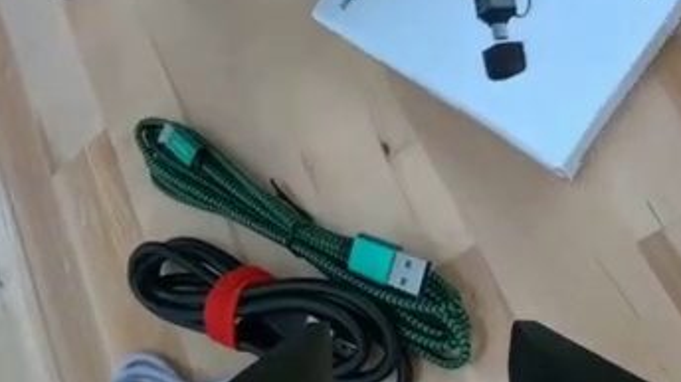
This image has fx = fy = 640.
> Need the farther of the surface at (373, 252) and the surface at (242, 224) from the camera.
surface at (242, 224)
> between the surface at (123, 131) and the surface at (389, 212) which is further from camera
surface at (123, 131)
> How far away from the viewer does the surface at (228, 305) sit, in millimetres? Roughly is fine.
233
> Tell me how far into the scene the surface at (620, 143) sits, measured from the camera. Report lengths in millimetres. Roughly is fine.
200
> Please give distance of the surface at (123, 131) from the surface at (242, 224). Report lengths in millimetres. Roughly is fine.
96
